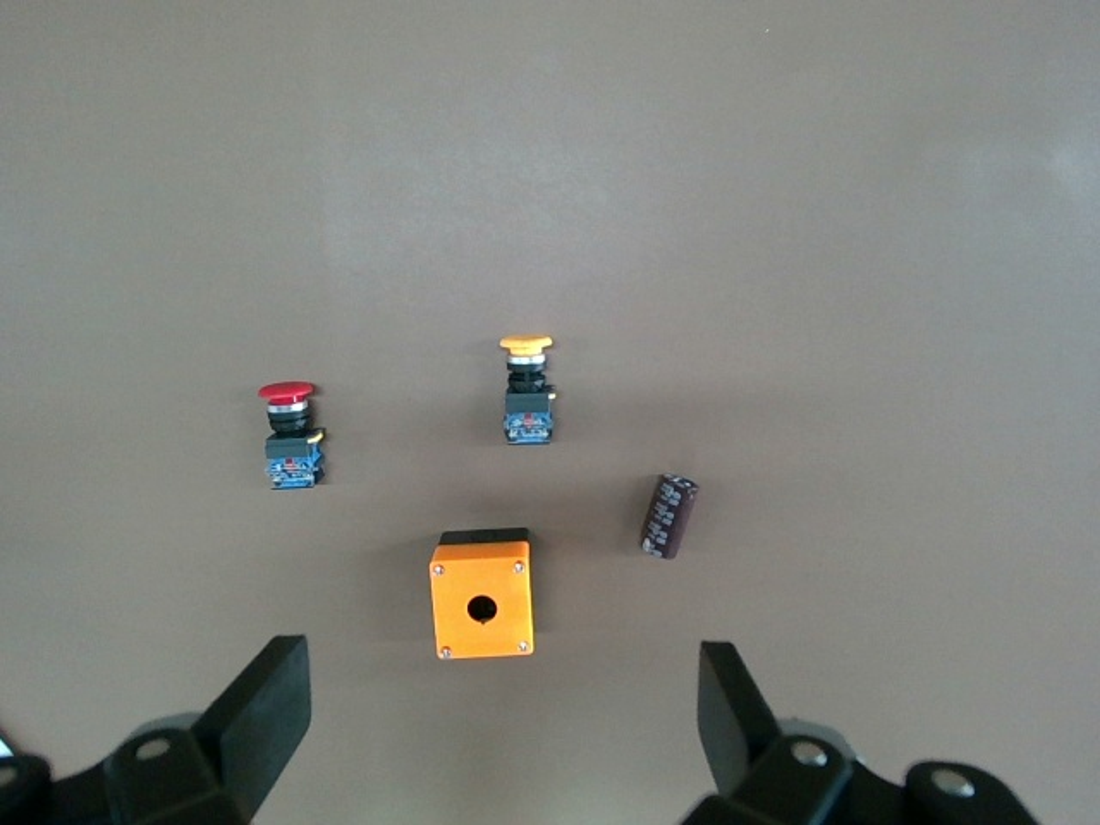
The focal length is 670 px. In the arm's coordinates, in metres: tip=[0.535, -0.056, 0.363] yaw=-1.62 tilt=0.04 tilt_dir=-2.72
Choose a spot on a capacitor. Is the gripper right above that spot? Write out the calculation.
Capacitor: pixel (672, 514)
Going straight down, the gripper lands at: (526, 425)
Error right in the picture ≈ 0.111 m
Error up in the picture ≈ -0.072 m
Picture right, in the arm's axes = (cos(yaw), sin(yaw)) = (cos(-1.62), sin(-1.62)) = (-0.049, -0.999)
Picture up, in the arm's axes = (-sin(yaw), cos(yaw)) = (0.999, -0.049)
Move = error right × picture right + error up × picture up = 0.111 × (-0.049, -0.999) + (-0.072) × (0.999, -0.049) = (-0.077, -0.107) m
Goal = tip + move = (0.535, -0.056) + (-0.077, -0.107) = (0.458, -0.163) m
Distance to move = √((-0.077)² + (-0.107)²) = 0.132 m
Lined up (within 0.02 m)? 0.132 ≥ 0.02, so no
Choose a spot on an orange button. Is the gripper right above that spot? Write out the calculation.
Orange button: pixel (528, 391)
Going straight down, the gripper lands at: (526, 425)
Error right in the picture ≈ 0.002 m
Error up in the picture ≈ 0.025 m
Picture right, in the arm's axes = (cos(yaw), sin(yaw)) = (cos(-1.62), sin(-1.62)) = (-0.049, -0.999)
Picture up, in the arm's axes = (-sin(yaw), cos(yaw)) = (0.999, -0.049)
Move = error right × picture right + error up × picture up = 0.002 × (-0.049, -0.999) + 0.025 × (0.999, -0.049) = (0.025, -0.003) m
Goal = tip + move = (0.535, -0.056) + (0.025, -0.003) = (0.560, -0.059) m
Distance to move = √(0.025² + (-0.003)²) = 0.025 m
Lined up (within 0.02 m)? 0.025 ≥ 0.02, so no
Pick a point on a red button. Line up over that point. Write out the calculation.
Red button: pixel (289, 433)
Going straight down, the gripper lands at: (526, 425)
Error right in the picture ≈ -0.178 m
Error up in the picture ≈ -0.005 m
Picture right, in the arm's axes = (cos(yaw), sin(yaw)) = (cos(-1.62), sin(-1.62)) = (-0.049, -0.999)
Picture up, in the arm's axes = (-sin(yaw), cos(yaw)) = (0.999, -0.049)
Move = error right × picture right + error up × picture up = -0.178 × (-0.049, -0.999) + (-0.005) × (0.999, -0.049) = (0.004, 0.178) m
Goal = tip + move = (0.535, -0.056) + (0.004, 0.178) = (0.539, 0.122) m
Distance to move = √(0.004² + 0.178²) = 0.178 m
Lined up already (within 0.02 m)? 0.178 ≥ 0.02, so no
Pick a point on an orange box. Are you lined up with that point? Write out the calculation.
Orange box: pixel (482, 600)
Going straight down, the gripper lands at: (526, 425)
Error right in the picture ≈ -0.036 m
Error up in the picture ≈ -0.132 m
Picture right, in the arm's axes = (cos(yaw), sin(yaw)) = (cos(-1.62), sin(-1.62)) = (-0.049, -0.999)
Picture up, in the arm's axes = (-sin(yaw), cos(yaw)) = (0.999, -0.049)
Move = error right × picture right + error up × picture up = -0.036 × (-0.049, -0.999) + (-0.132) × (0.999, -0.049) = (-0.130, 0.042) m
Goal = tip + move = (0.535, -0.056) + (-0.130, 0.042) = (0.405, -0.014) m
Distance to move = √((-0.130)² + 0.042²) = 0.137 m
Lined up (within 0.02 m)? 0.137 ≥ 0.02, so no
